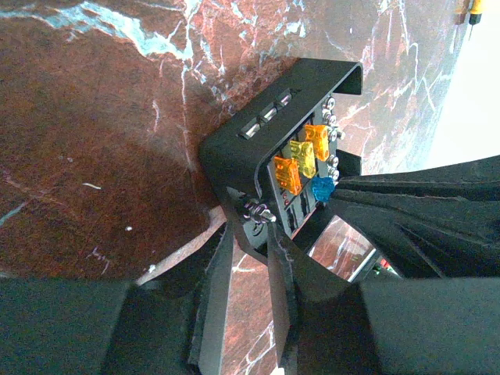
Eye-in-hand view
fingertips to the small blue blade fuse along approach axis: 25 mm
hand lateral shift for the small blue blade fuse: 45 mm right
